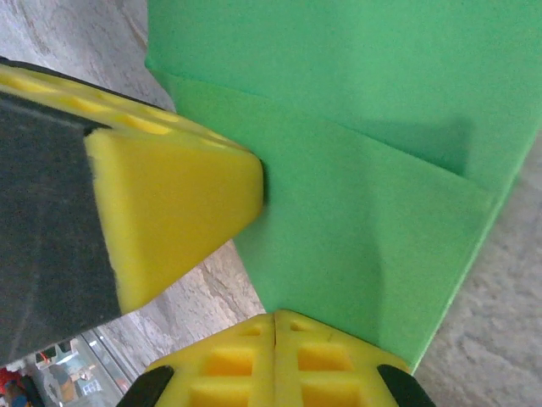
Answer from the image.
[request] Looking at this photo, what's the depth of the surface at 349,248? In cm, please. Just the number.
[reply] 7.1
[request] What depth would a depth sensor at the camera report for the surface at 133,346? In cm, please. Just the number.
[reply] 19.0
[request] Determine whether the surface at 344,96 is located at a distance greater than 2.8 cm from the camera. Reply YES or NO.
[reply] YES
[request] In the actual world, the surface at 343,20 is how far from the surface at 39,337? In cm, please. Just the number.
[reply] 8.1
[request] Distance from the surface at 381,240 to the surface at 349,248? In cm, please. Just the number.
[reply] 0.8
[request] I'd like the distance from the camera to the surface at 343,20. In cm, please. Just the number.
[reply] 6.0
[request] how far is it the surface at 344,96 to the surface at 133,346
In cm, please. Just the number.
[reply] 18.8
[request] Compute the depth of the surface at 277,229 in camera coordinates. In cm, please. Just the number.
[reply] 8.4
